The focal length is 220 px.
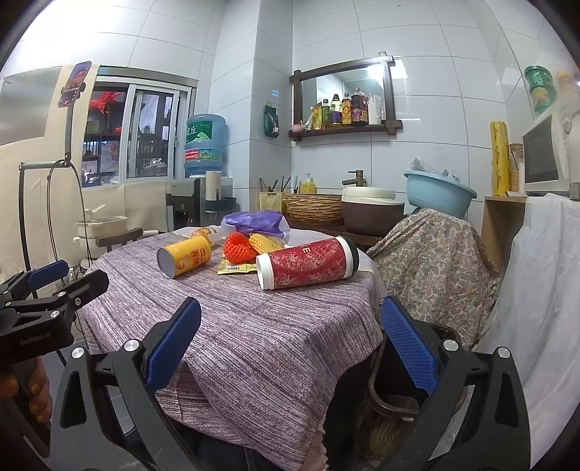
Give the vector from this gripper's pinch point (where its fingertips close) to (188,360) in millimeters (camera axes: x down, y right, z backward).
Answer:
(106, -116, -74)

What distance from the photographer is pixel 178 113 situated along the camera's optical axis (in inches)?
51.38

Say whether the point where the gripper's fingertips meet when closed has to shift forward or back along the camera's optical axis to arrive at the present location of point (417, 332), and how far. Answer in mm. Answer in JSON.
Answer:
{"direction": "back", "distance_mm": 53}

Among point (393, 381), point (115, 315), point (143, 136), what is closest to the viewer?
point (115, 315)

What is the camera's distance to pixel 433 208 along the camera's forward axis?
0.741 meters

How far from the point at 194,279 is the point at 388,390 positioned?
2.171ft

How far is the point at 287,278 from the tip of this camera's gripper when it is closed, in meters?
0.245

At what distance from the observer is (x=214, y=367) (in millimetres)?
210

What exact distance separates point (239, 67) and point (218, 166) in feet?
2.410

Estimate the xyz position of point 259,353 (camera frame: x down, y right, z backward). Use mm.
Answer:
(141, -37, -235)

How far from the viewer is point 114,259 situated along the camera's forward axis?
19.23 inches

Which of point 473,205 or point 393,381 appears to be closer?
point 393,381

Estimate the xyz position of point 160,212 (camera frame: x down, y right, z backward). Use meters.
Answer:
(-0.149, -0.877, -1.317)

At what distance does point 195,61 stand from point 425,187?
5.886 ft

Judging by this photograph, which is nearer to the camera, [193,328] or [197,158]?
[193,328]

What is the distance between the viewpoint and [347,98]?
1140mm

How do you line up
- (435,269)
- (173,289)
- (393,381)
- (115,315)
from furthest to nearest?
(435,269), (393,381), (173,289), (115,315)

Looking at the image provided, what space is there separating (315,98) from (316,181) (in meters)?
0.613

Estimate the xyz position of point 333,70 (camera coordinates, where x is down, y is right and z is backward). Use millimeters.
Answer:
(-1112, 291, -1199)

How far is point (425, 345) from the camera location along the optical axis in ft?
0.222

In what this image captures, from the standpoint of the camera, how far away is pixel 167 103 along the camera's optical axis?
1.271 m

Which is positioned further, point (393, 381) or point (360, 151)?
point (360, 151)

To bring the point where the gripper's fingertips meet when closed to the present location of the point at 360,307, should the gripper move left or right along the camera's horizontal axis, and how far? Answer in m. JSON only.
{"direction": "right", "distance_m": 0.114}

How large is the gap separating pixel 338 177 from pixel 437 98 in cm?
82.9

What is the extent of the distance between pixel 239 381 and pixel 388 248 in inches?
28.64

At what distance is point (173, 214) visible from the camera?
53.86 inches

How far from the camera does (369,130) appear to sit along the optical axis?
1153 mm
